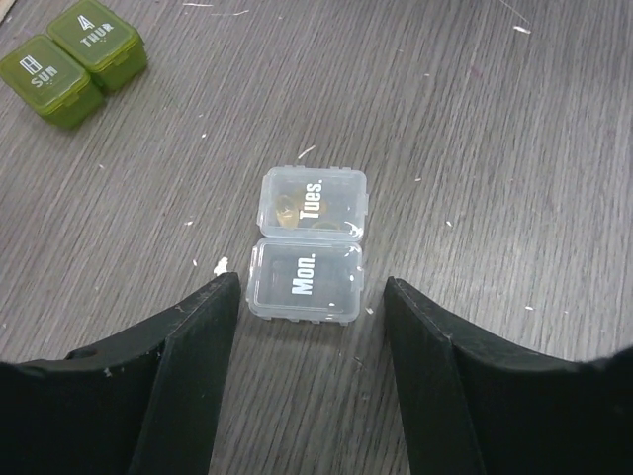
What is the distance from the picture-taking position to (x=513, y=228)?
158 millimetres

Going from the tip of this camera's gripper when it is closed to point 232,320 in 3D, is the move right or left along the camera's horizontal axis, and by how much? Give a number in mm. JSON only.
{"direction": "left", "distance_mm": 26}

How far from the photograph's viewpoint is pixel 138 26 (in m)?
0.210

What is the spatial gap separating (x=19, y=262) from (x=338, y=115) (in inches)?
6.26

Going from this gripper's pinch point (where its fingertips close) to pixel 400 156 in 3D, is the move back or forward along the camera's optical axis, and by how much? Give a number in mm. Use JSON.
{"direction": "forward", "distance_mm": 23}

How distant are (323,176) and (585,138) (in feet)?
0.389

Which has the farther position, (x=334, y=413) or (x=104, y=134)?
(x=104, y=134)

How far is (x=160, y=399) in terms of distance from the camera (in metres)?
0.071

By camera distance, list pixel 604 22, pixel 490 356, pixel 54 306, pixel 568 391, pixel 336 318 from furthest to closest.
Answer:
1. pixel 604 22
2. pixel 54 306
3. pixel 336 318
4. pixel 490 356
5. pixel 568 391

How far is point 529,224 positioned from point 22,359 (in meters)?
0.215

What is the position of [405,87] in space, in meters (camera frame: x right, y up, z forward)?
(0.042, 0.072, 0.184)

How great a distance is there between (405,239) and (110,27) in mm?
167

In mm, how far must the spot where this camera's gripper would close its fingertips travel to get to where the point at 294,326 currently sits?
19

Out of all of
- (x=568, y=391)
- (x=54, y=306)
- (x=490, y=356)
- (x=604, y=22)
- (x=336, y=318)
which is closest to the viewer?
(x=568, y=391)

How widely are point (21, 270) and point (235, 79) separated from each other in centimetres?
13.2

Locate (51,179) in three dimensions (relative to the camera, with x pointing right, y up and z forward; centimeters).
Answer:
(-12.6, 2.8, 18.3)

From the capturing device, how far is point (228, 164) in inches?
7.00

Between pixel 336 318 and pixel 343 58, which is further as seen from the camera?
pixel 343 58

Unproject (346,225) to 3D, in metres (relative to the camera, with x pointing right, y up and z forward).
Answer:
(0.011, 0.005, 0.140)

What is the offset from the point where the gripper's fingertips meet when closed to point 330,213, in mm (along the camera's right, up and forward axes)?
(7, 26, -8)

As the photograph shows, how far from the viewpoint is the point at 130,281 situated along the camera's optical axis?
16.4 cm

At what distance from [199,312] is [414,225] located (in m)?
0.097

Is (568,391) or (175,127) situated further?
(175,127)

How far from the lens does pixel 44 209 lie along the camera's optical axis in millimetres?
178

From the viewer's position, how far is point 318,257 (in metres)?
0.137

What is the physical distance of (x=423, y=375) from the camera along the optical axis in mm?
95

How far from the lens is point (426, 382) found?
94mm
